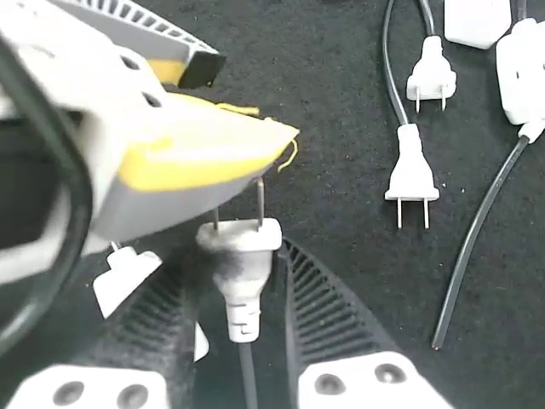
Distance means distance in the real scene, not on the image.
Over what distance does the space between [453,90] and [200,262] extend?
16.8cm

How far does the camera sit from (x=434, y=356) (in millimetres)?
181

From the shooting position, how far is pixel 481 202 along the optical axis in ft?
0.665

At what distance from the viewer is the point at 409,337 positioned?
0.182 meters

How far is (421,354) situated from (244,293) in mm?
109

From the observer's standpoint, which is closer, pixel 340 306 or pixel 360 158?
pixel 340 306

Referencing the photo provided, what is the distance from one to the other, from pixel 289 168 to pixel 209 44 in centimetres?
8.1

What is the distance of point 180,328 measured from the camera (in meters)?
0.092

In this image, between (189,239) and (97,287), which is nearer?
(97,287)

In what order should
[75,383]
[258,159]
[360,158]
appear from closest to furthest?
[75,383]
[258,159]
[360,158]

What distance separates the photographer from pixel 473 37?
223 mm

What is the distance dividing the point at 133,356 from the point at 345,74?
18.3cm

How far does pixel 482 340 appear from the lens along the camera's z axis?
185 millimetres

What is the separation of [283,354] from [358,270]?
2.09 inches

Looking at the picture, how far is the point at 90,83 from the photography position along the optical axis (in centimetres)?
5.3

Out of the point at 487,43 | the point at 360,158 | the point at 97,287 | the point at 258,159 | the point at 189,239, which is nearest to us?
the point at 258,159

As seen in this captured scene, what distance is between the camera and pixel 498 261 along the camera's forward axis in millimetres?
197

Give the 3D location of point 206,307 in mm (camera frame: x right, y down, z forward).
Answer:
(-28, 49, 175)

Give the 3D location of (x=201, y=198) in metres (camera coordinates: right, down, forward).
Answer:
(-0.014, 0.000, 0.082)

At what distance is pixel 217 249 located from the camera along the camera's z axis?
11.7 cm

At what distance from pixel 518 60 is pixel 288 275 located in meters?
0.191

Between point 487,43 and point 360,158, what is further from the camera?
point 487,43

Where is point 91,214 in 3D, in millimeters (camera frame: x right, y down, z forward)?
(-29, 2, 65)
